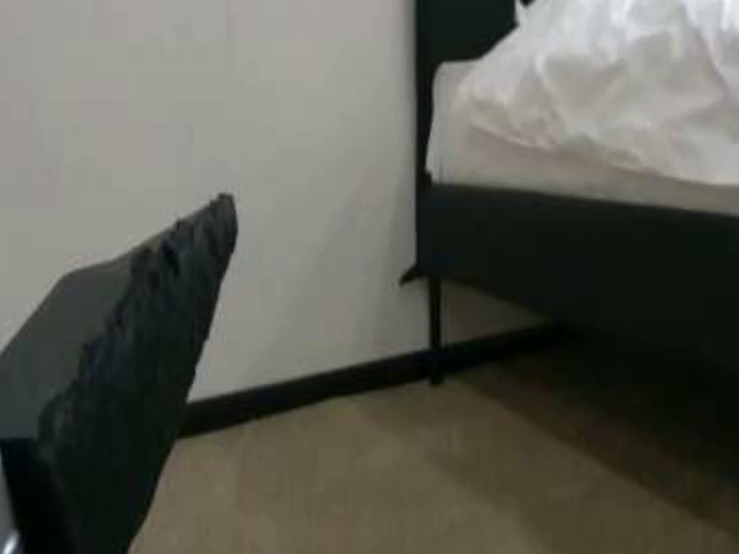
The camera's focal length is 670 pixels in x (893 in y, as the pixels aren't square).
The z-distance from the camera to the surface at (709, 151) is 27.2 inches.
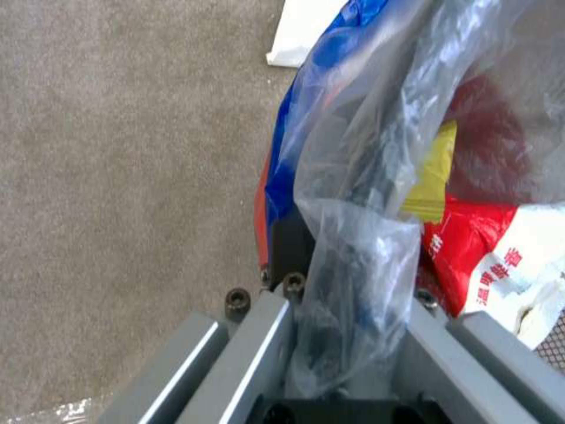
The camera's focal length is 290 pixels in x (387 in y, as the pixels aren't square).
The z-distance from the camera to the surface at (208, 181) is 16.0 inches.
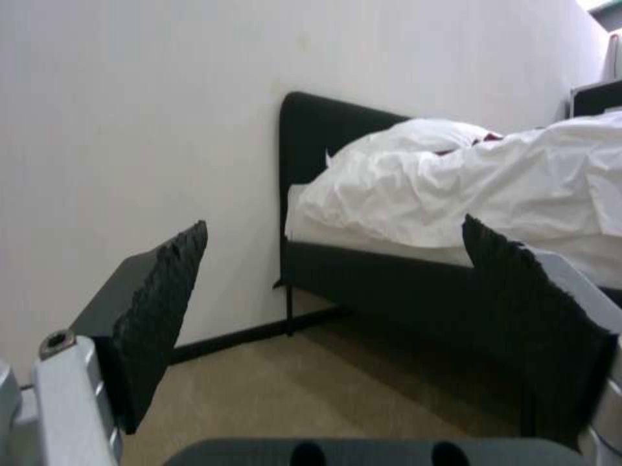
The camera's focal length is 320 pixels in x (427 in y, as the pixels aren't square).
The z-distance from the camera to the surface at (118, 49) is 39.1 inches.
